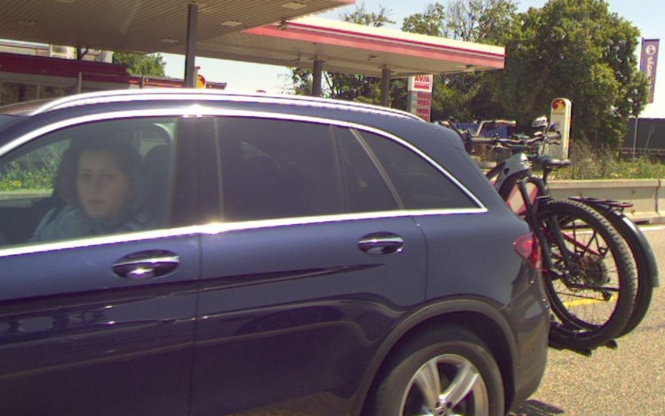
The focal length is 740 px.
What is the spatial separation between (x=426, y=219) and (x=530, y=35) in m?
47.2

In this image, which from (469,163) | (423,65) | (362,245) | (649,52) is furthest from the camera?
(649,52)

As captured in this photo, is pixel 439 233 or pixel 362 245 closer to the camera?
pixel 362 245

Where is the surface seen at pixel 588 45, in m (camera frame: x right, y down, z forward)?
(15.14, -9.37, 44.77)

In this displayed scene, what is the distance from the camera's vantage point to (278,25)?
20.7 m

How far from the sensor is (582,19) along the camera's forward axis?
46660 mm

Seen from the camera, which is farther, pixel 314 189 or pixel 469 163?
pixel 469 163

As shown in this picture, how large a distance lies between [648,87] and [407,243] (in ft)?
167

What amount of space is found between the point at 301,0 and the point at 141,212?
17.1 m

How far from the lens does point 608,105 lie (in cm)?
4877

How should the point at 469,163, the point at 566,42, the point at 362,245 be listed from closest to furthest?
the point at 362,245
the point at 469,163
the point at 566,42

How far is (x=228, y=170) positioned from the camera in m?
3.17

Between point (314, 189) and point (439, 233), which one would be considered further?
point (439, 233)

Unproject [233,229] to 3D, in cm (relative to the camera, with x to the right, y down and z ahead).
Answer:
(-44, 9, 326)

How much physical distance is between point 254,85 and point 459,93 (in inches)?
1333

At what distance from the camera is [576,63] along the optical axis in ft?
148

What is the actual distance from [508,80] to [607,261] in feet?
150

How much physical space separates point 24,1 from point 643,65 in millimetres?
41178

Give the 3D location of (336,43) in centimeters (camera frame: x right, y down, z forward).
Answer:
(14, -572, 2632)

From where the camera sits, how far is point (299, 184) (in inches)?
117

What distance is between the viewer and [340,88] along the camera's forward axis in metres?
63.6

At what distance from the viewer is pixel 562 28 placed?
4634 centimetres

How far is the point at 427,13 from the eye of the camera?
6711 cm
